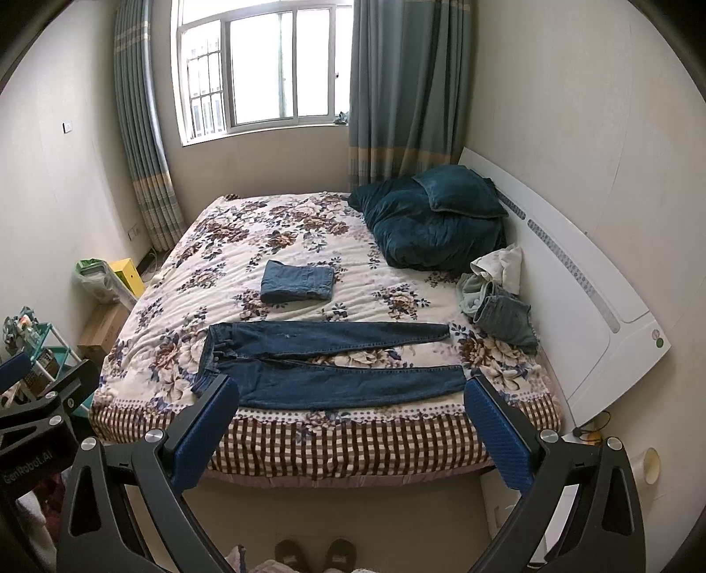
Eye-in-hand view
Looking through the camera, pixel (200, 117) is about 1580 millimeters away.
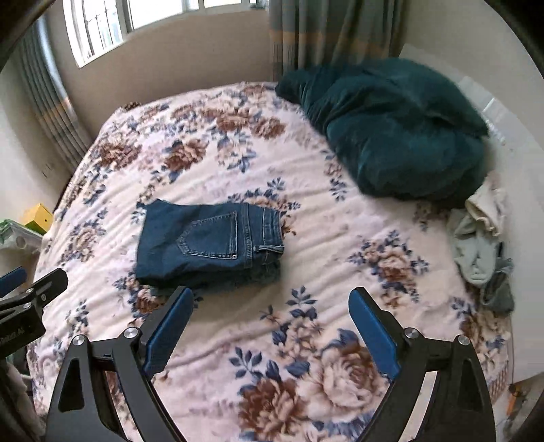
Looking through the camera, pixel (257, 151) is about 534 millimeters away.
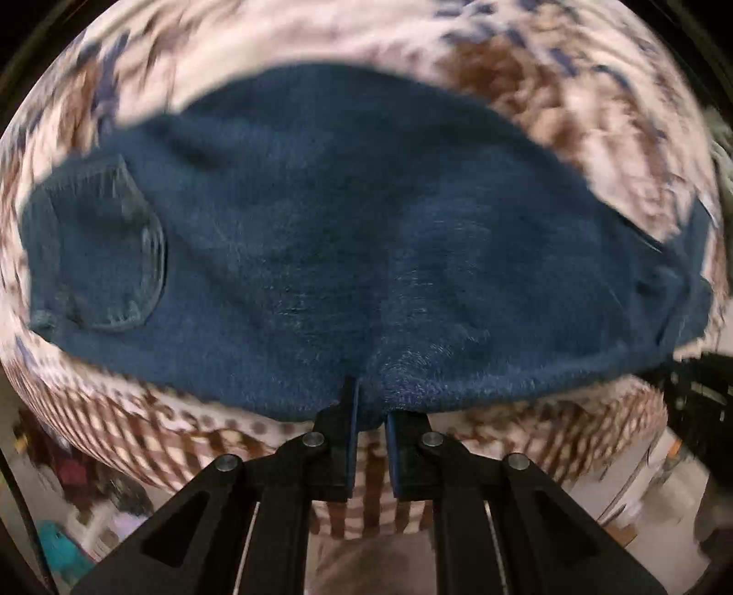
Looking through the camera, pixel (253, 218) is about 107 millimeters away.
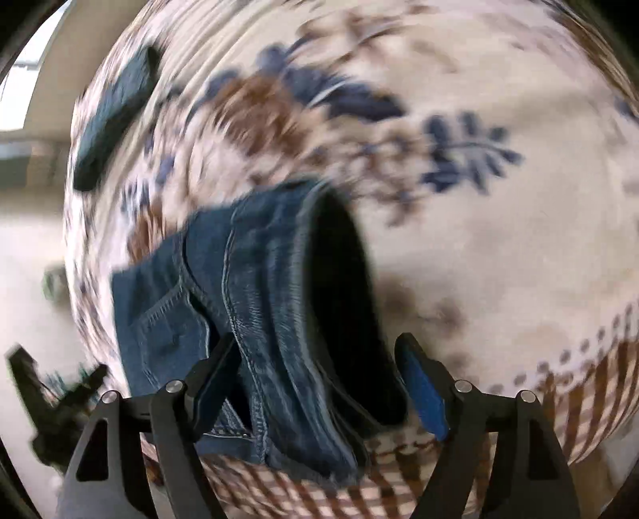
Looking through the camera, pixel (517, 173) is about 105 millimeters away.
